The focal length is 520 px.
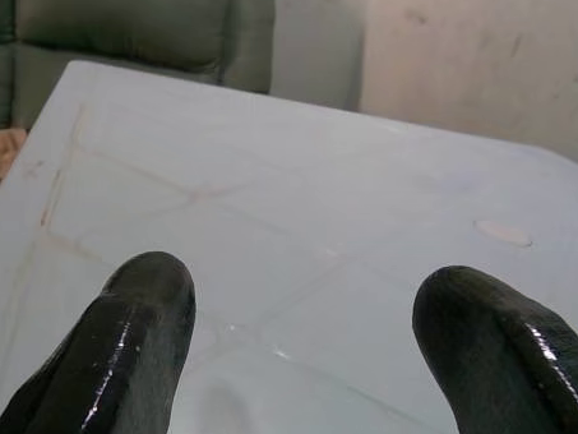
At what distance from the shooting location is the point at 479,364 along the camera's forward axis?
0.081 meters

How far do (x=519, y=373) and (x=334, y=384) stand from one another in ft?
0.579

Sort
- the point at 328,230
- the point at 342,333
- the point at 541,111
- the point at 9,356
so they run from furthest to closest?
1. the point at 541,111
2. the point at 328,230
3. the point at 342,333
4. the point at 9,356

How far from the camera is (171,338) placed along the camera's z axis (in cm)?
8.4

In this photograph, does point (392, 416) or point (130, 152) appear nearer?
point (392, 416)

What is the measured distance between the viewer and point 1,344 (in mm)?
211

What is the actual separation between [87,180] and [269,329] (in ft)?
0.640

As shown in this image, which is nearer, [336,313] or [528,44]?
[336,313]

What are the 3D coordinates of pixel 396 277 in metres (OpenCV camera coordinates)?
(0.070, 0.040, 0.344)

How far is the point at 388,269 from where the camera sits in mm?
352

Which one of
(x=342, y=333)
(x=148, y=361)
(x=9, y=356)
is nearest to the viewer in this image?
(x=148, y=361)

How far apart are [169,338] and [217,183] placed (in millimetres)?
348

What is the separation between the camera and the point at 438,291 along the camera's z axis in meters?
0.097

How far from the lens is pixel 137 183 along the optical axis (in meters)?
0.389

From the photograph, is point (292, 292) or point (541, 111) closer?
point (292, 292)

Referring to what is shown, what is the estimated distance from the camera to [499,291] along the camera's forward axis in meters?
0.086

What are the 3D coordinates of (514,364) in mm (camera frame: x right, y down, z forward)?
(31, 20, 71)

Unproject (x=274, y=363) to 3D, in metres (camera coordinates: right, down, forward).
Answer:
(-0.006, 0.068, 0.241)

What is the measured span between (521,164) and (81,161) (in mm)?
606

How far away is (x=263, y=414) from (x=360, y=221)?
0.766 ft

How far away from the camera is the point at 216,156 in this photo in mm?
484

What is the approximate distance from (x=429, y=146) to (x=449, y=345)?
26.55 inches

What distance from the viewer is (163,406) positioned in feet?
0.264
